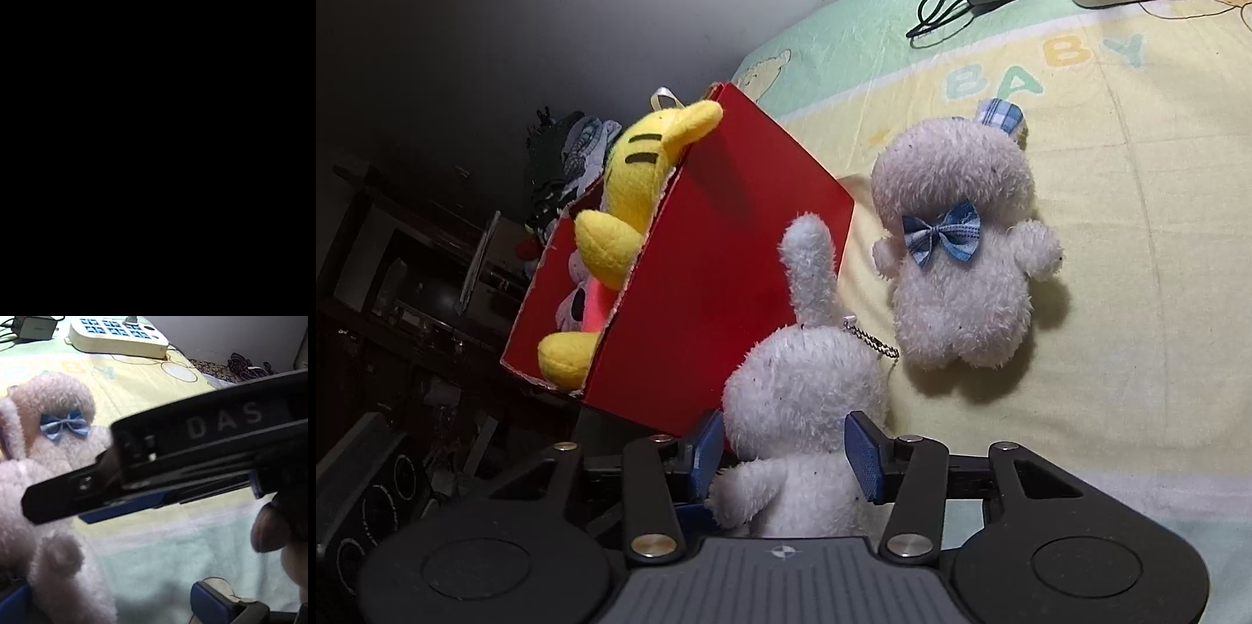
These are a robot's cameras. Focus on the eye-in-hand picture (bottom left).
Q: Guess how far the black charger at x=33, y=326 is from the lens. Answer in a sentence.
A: The black charger at x=33, y=326 sits 38.9 centimetres from the camera.
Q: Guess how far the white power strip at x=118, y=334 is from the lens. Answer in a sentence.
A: The white power strip at x=118, y=334 sits 43.9 centimetres from the camera.
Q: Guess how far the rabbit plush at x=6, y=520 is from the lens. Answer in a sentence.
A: The rabbit plush at x=6, y=520 sits 12.8 centimetres from the camera.
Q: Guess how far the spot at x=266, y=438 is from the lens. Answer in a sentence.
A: The spot at x=266, y=438 sits 6.7 centimetres from the camera.
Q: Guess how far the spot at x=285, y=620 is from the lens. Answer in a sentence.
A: The spot at x=285, y=620 sits 8.4 centimetres from the camera.
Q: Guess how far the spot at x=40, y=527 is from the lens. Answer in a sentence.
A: The spot at x=40, y=527 sits 13.7 centimetres from the camera.
